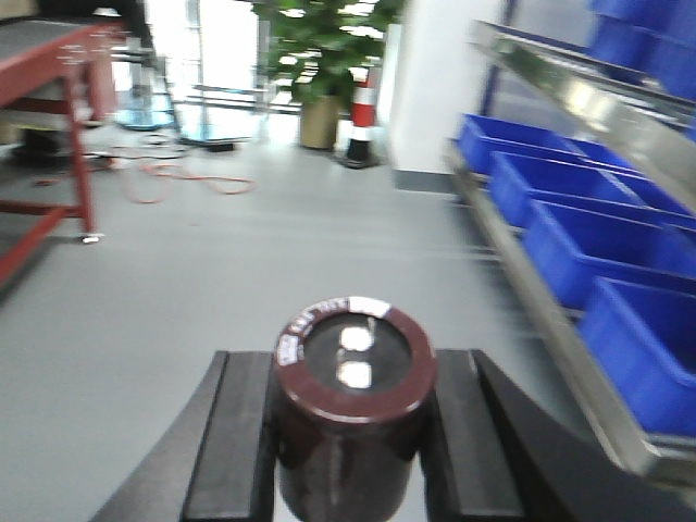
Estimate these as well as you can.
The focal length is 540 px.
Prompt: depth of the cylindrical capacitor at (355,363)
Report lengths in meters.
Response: Along the camera's viewing axis, the cylindrical capacitor at (355,363) is 0.108 m out.

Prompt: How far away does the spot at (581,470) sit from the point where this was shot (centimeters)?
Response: Relative to the camera, the spot at (581,470) sits at a depth of 7.9 cm.

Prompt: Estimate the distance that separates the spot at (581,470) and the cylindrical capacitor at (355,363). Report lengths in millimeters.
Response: Going straight from the spot at (581,470) to the cylindrical capacitor at (355,363) covers 44 mm.

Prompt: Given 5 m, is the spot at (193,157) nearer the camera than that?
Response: yep

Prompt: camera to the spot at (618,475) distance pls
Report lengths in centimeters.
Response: The camera sees the spot at (618,475) at a depth of 8.2 cm.

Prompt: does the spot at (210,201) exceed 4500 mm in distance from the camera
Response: nope

